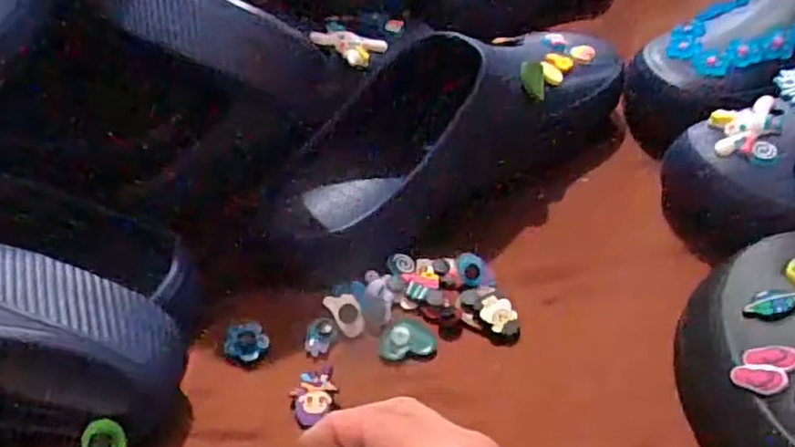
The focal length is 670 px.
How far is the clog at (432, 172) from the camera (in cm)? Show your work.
Endpoints: (250, 237), (619, 55)
Actual size ≈ 28.2 cm
Size in the image = sqrt((619 - 250)^2 + (237 - 55)^2) = 411 px
Depth = focal length * actual size / size in the image = 670 * 28.2 / 411 = 46.0 cm
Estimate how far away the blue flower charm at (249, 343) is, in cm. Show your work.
Endpoints: (222, 344), (270, 344)
Actual size ≈ 2.8 cm
Size in the image = 270 - 222 = 48 px
Depth = focal length * actual size / size in the image = 670 * 2.8 / 48 = 39.1 cm
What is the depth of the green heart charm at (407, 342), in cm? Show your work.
Endpoints: (379, 340), (437, 340)
Actual size ≈ 3.4 cm
Size in the image = 437 - 379 = 58 px
Depth = focal length * actual size / size in the image = 670 * 3.4 / 58 = 39.3 cm
